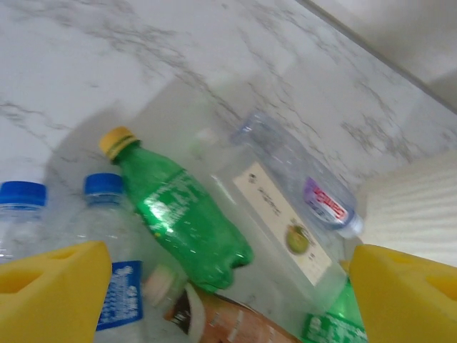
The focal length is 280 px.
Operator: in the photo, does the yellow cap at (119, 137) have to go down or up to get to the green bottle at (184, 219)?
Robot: down
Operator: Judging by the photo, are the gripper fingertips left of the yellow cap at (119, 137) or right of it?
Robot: right
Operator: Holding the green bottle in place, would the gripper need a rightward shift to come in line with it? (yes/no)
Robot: no
